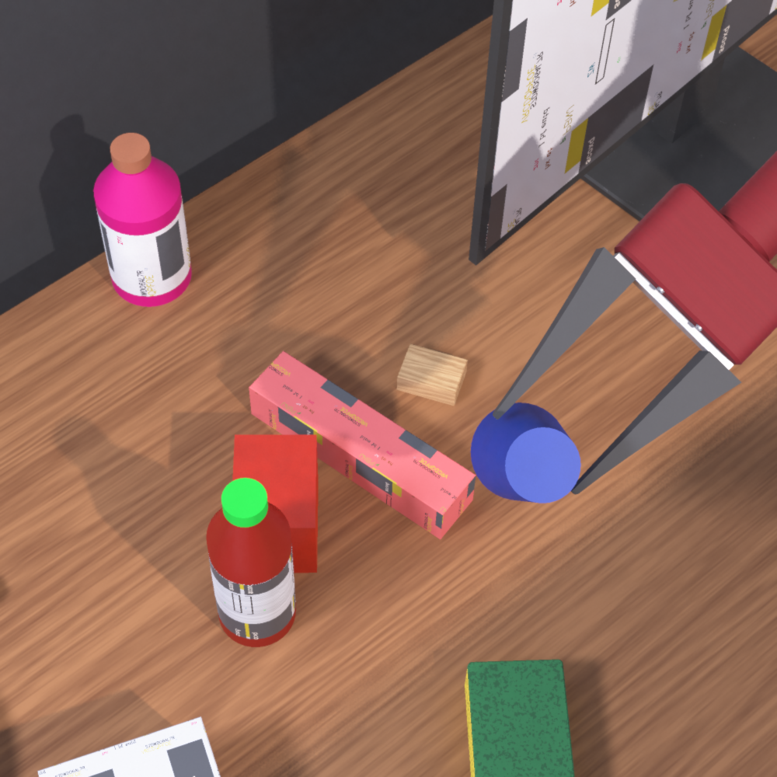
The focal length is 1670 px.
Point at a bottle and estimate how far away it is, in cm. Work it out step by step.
Pixel: (252, 566)
Edges: (210, 567), (292, 557)
Size in the image = sqrt((292 - 210)**2 + (567 - 557)**2) = 83 px
Physical size ~ 5.6 cm
Distance from the camera = focal length * physical size / size in the image = 1670 * 5.6 / 83 = 112.7 cm
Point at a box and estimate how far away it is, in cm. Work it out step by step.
Pixel: (364, 444)
Edges: (260, 376), (463, 510)
Size in the image = sqrt((463 - 260)**2 + (510 - 376)**2) = 243 px
Physical size ~ 19.0 cm
Distance from the camera = focal length * physical size / size in the image = 1670 * 19.0 / 243 = 130.6 cm
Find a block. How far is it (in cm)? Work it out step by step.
Pixel: (432, 374)
Edges: (402, 366), (461, 383)
Size in the image = sqrt((461 - 402)**2 + (383 - 366)**2) = 61 px
Physical size ~ 5.0 cm
Distance from the camera = focal length * physical size / size in the image = 1670 * 5.0 / 61 = 136.9 cm
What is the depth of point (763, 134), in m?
1.490
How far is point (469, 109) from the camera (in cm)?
151.3
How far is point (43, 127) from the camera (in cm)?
135.5
